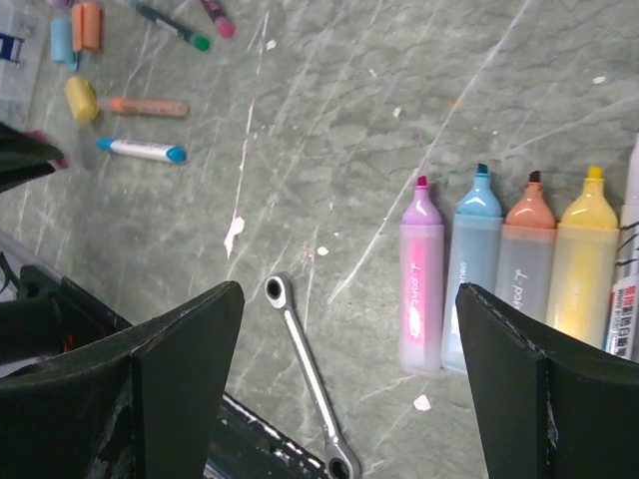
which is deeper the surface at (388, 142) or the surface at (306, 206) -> The surface at (306, 206)
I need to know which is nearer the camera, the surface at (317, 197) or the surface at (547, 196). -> The surface at (547, 196)
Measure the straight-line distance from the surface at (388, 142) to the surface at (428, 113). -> Approximately 1.1 inches
